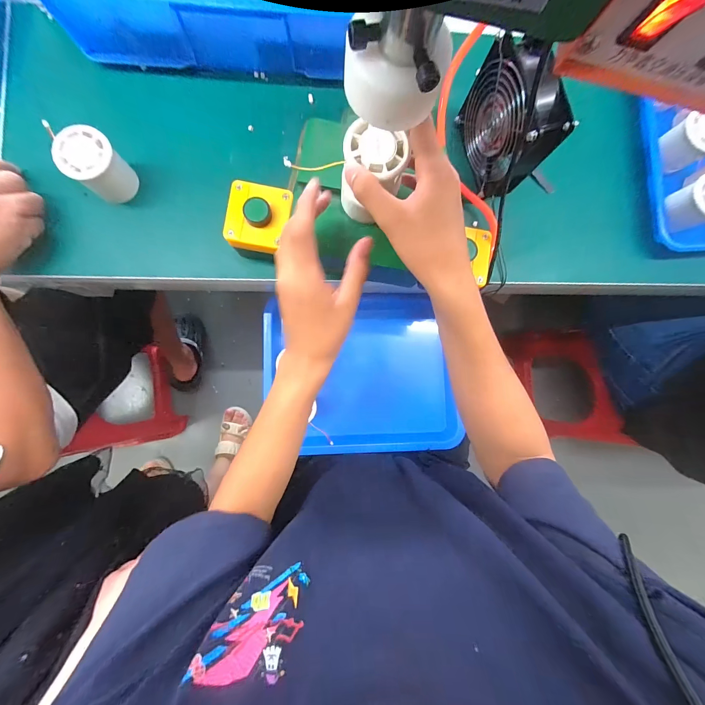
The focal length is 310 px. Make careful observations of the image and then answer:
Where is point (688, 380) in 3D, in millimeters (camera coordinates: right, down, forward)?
(607, 50, 557)

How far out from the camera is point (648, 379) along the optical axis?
603 millimetres

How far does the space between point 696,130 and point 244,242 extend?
0.556m

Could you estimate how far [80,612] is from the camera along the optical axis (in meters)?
0.354

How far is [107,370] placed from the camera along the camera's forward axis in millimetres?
626

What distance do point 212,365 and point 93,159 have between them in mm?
795

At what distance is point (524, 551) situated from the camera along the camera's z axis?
0.247m

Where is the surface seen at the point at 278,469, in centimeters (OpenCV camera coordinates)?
(-8.5, 13.4, 35.4)

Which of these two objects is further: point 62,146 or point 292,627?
point 62,146

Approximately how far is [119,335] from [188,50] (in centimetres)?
52.8

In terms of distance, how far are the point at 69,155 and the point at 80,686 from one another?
17.72 inches

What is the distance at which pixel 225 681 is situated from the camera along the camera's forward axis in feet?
0.637

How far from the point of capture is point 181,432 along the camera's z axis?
1083 millimetres

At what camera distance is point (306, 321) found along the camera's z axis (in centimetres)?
28.4

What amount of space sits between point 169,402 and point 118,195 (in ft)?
2.449

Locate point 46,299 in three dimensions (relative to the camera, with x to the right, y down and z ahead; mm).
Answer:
(-491, -86, 494)

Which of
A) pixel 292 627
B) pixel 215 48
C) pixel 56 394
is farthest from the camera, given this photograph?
pixel 56 394

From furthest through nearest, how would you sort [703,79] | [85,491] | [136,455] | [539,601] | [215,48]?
[136,455], [85,491], [215,48], [539,601], [703,79]

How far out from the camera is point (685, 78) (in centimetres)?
12.9

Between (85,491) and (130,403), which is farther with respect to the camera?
(130,403)

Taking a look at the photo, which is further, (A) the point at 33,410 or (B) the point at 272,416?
(A) the point at 33,410

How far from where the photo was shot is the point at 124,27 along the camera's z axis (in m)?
0.348

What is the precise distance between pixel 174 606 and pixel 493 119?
55.5 centimetres
